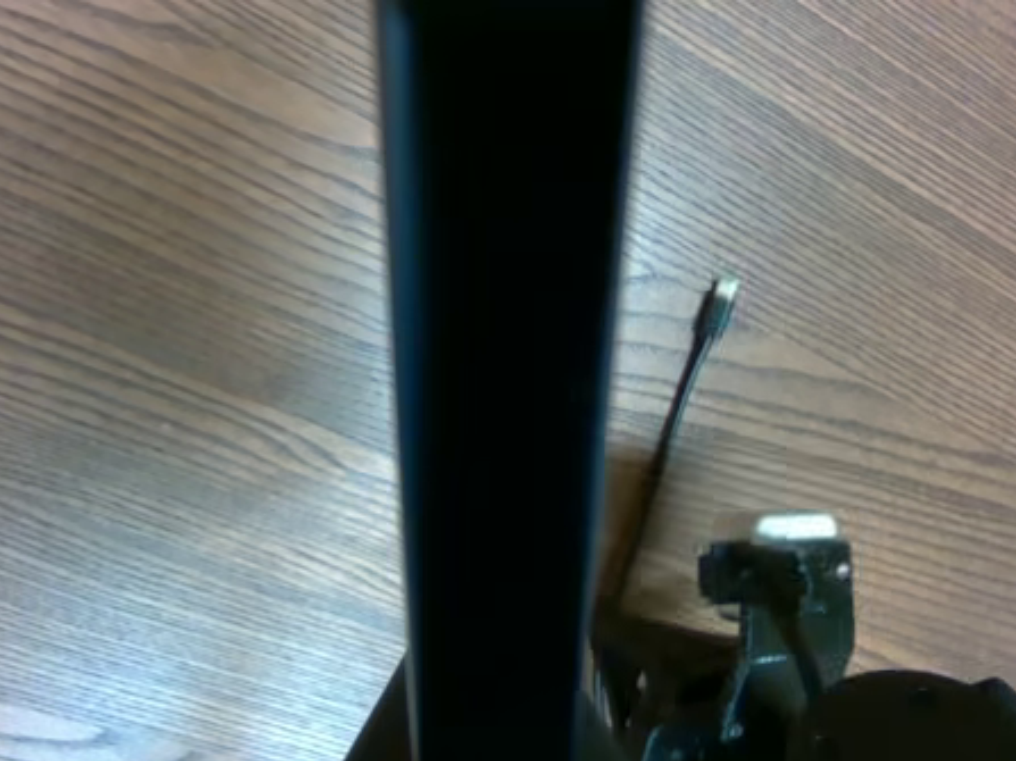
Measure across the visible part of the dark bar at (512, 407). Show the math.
Physical span ≈ 1.3 cm
Endpoints: (398, 407), (605, 407)
Apparent span = 605 - 398 = 207 px
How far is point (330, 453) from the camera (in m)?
0.317
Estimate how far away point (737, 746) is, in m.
0.253
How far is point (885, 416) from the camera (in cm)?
37.7
